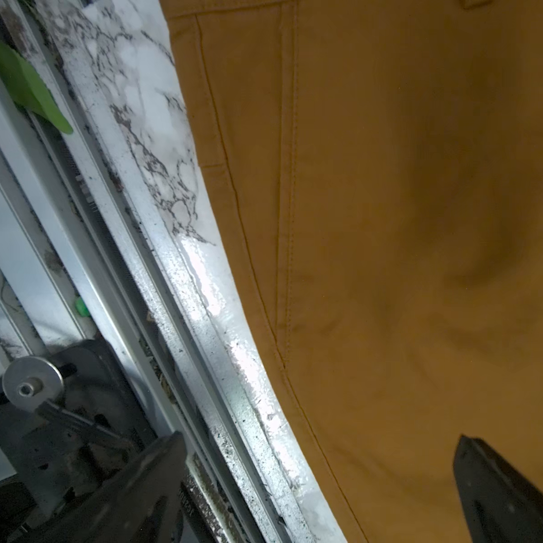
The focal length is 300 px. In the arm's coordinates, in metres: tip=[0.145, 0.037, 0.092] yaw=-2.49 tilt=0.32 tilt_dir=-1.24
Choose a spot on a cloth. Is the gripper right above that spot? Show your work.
Cloth: at (474, 172)
Spot straight below the gripper: (303, 347)
Error right in the image ~ 0.089 m
Error up in the image ~ 0.089 m
Image right, in the arm's axes = (cos(yaw), sin(yaw)) = (cos(-2.49), sin(-2.49)) = (-0.795, -0.606)
Image up, in the arm's axes = (-sin(yaw), cos(yaw)) = (0.606, -0.795)
Move = error right * image right + error up * image up = 0.089 * (-0.795, -0.606) + 0.089 * (0.606, -0.795) = (-0.017, -0.125) m
Goal = tip + move = (0.145, 0.037) + (-0.017, -0.125) = (0.128, -0.088) m
Length of the move = sqrt((-0.017)**2 + (-0.125)**2) = 0.126 m
Lined up (within 0.02 m)? 0.126 >= 0.02, so no
